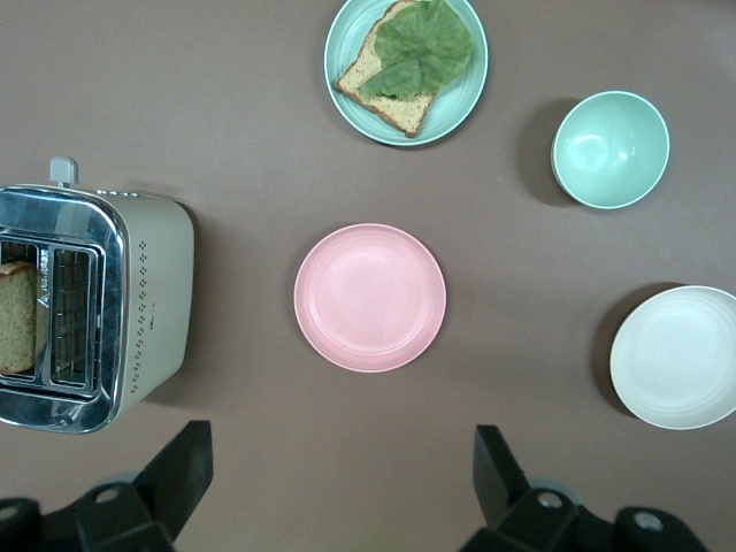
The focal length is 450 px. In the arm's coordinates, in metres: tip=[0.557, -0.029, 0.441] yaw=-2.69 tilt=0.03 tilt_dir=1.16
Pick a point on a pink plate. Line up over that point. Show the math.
Pink plate: at (369, 290)
Spot straight below the gripper: (372, 291)
Gap right in the picture ≈ -0.004 m
Gap up in the picture ≈ 0.001 m
Picture right, in the arm's axes = (cos(yaw), sin(yaw)) = (cos(-2.69), sin(-2.69)) = (-0.900, -0.436)
Picture up, in the arm's axes = (-sin(yaw), cos(yaw)) = (0.436, -0.900)
Move = gap right × picture right + gap up × picture up = -0.004 × (-0.900, -0.436) + 0.001 × (0.436, -0.900) = (0.004, 0.001) m
Goal = tip + move = (0.557, -0.029) + (0.004, 0.001) = (0.561, -0.028) m
Distance to move = √(0.004² + 0.001²) = 0.004 m
Lined up before moving (within 0.02 m)? 0.004 < 0.02, so yes
